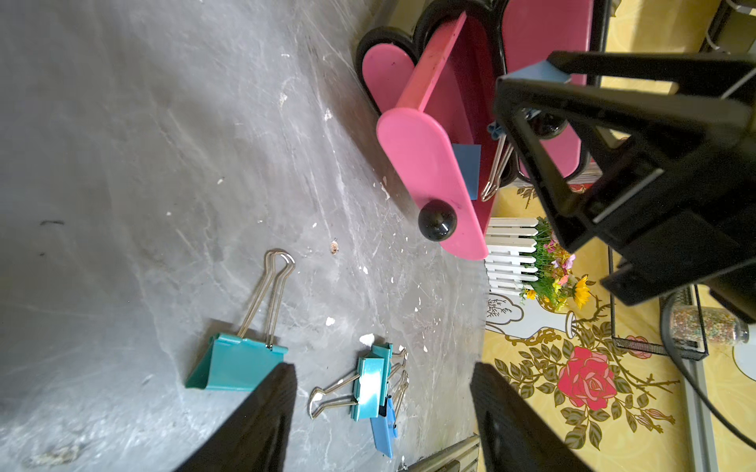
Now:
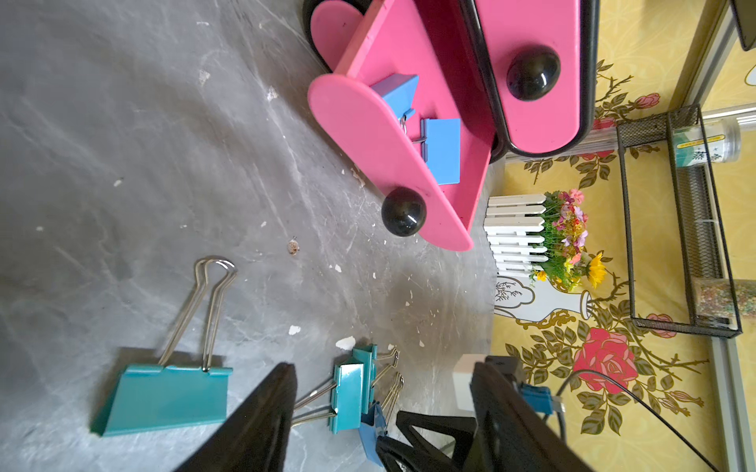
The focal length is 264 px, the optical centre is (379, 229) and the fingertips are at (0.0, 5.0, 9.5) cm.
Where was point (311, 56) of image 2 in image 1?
[357, 84]
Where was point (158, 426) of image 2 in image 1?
[235, 387]
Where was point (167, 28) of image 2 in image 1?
[262, 59]
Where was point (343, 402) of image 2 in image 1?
[364, 392]
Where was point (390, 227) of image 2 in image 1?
[426, 232]
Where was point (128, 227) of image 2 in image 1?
[224, 218]
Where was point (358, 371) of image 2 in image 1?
[379, 365]
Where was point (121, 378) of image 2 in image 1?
[214, 344]
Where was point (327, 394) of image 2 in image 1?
[350, 384]
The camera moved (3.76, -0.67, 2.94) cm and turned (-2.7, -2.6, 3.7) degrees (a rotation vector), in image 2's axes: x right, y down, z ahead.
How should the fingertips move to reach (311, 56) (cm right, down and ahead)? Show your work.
Same point in image 1: (357, 84)
Lens distortion: small
Corrected for the turn = (357, 84) rotated by (2.7, 2.6, -3.7) degrees = (359, 69)
Shift in x = 359 - 311 = 48 px
Pixels from centre = 359 - 379 = -20 px
Depth = (focal length · move right - pixels from centre · move ahead) / shift = (264 · 3.76 - (-20) · 2.94) / 48 = (992.64 - (-58.8)) / 48 = 1051.44 / 48 = 21.9 cm
Right of the camera ≈ -5.7 cm
Down from the camera ≈ -13.5 cm
Offset = (right, down, depth) - fingertips = (-5.7, -13.5, 21.9) - (0.0, 5.0, 9.5) = (-5.7, -18.5, 12.4) cm
If I closed now, would that point be between the fingertips? no
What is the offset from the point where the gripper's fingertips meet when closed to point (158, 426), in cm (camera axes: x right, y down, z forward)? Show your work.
Same point in image 1: (235, 387)
Lens distortion: small
Corrected for the turn = (235, 387) rotated by (2.7, 2.6, -3.7) degrees = (263, 375)
Shift in x = 263 - 158 = 105 px
Pixels from centre = 263 - 379 = -116 px
Depth = (focal length · move right - pixels from centre · move ahead) / shift = (264 · 3.76 - (-116) · 2.94) / 105 = (992.64 - (-341.04)) / 105 = 1333.68 / 105 = 12.7 cm
Right of the camera ≈ -10.7 cm
Down from the camera ≈ 9.0 cm
Offset = (right, down, depth) - fingertips = (-10.7, 9.0, 12.7) - (0.0, 5.0, 9.5) = (-10.7, 4.0, 3.2) cm
If I closed now, would that point be between the fingertips? no
